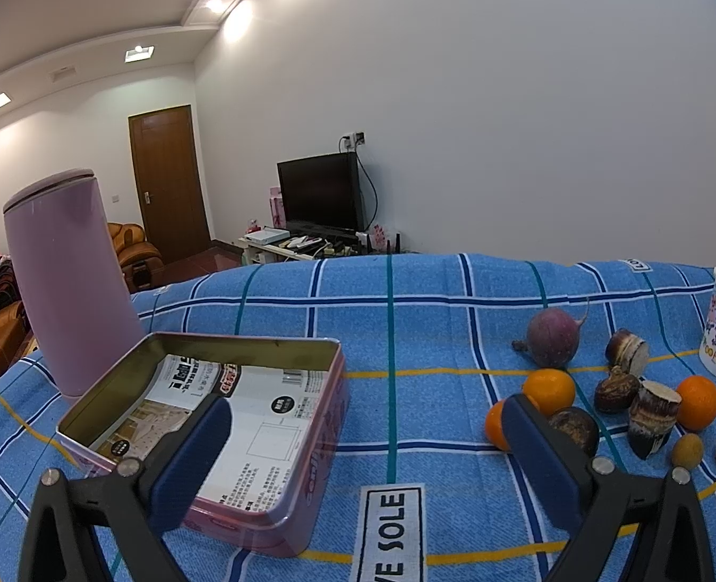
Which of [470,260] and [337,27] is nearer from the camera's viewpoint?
[470,260]

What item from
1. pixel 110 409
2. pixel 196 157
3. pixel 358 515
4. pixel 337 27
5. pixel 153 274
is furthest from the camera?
pixel 196 157

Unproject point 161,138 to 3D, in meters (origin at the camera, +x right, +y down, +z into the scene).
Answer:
(-2.558, -1.996, 3.330)

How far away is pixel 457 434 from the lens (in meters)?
0.197

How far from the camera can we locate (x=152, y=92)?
3027 millimetres

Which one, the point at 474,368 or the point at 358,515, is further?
the point at 474,368

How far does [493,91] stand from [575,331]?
1.247 m

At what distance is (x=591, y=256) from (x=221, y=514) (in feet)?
4.328

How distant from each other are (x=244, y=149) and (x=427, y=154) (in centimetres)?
205.5

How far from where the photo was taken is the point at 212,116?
3139 millimetres

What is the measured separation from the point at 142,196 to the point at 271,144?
2281 mm

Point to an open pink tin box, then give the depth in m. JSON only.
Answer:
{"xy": [261, 450], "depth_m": 0.198}

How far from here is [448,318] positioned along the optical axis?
29.8 cm

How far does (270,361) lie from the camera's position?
26.5 cm

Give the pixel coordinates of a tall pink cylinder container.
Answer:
[69,285]

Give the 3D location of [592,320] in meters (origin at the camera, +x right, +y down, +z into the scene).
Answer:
(0.235, 0.027, 0.264)

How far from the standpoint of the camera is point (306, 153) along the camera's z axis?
2.090 metres

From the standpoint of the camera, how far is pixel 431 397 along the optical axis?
23.3cm

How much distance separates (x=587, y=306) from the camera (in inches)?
10.64
